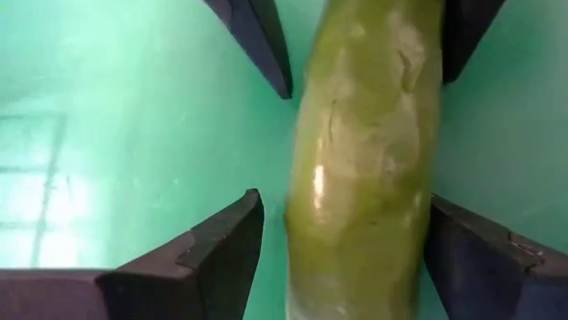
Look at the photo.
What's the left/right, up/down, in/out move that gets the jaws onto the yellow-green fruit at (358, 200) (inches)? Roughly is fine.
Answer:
0 to the right, 1 up, 1 back
